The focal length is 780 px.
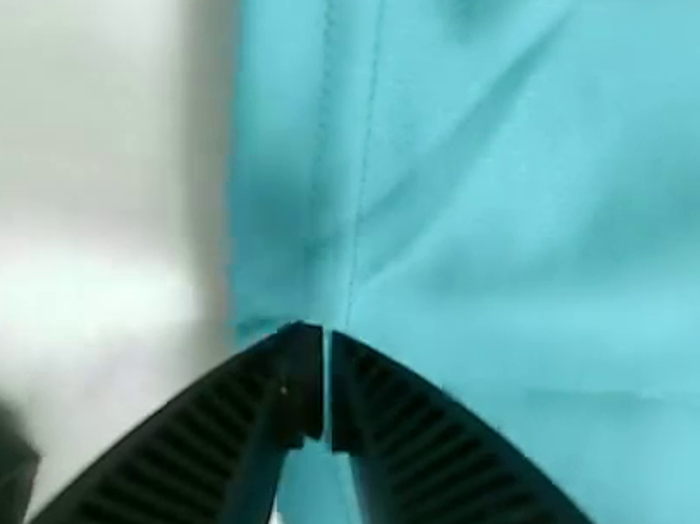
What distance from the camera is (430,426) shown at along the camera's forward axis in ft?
0.345

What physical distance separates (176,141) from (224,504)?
7.6 centimetres

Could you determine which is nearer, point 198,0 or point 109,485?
point 109,485

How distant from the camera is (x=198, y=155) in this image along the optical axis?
0.148 metres

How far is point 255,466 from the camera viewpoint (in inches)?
4.04

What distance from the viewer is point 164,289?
15.8 centimetres

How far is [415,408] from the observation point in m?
0.109

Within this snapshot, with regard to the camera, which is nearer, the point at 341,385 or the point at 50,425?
the point at 341,385

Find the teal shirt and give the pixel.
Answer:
[583, 169]

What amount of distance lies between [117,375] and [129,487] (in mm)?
72

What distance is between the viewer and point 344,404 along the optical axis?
0.375 ft

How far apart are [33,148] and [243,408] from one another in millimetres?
66

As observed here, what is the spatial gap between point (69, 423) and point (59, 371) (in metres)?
0.012

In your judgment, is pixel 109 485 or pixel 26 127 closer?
pixel 109 485

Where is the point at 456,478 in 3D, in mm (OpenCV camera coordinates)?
(13, 26, 95)

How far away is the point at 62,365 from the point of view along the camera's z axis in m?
0.158

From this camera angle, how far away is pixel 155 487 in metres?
0.094

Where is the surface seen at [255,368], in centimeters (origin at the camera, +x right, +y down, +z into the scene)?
(-1.4, 1.6, 11.9)
